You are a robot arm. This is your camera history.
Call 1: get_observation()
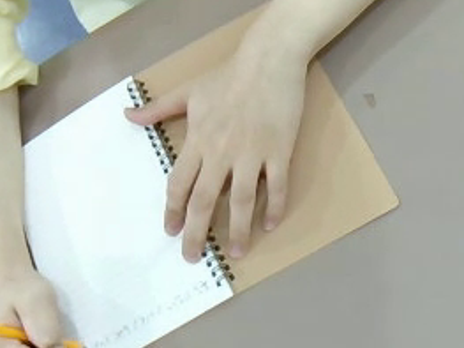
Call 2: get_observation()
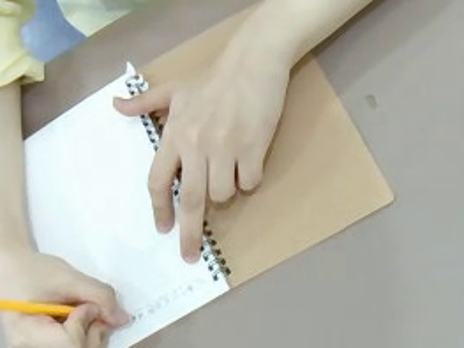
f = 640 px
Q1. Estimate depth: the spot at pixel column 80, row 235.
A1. 519 millimeters

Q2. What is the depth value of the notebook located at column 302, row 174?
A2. 477 millimeters

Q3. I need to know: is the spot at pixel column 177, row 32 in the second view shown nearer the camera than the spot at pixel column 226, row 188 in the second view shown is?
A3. No

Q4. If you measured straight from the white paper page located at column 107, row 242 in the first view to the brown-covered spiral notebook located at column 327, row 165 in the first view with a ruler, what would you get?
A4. 185 millimeters

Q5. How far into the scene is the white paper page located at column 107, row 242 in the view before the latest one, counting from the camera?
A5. 507 millimeters

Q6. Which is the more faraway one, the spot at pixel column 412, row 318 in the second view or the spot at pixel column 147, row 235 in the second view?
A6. The spot at pixel column 147, row 235 in the second view

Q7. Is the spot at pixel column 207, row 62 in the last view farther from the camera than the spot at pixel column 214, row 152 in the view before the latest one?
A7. Yes

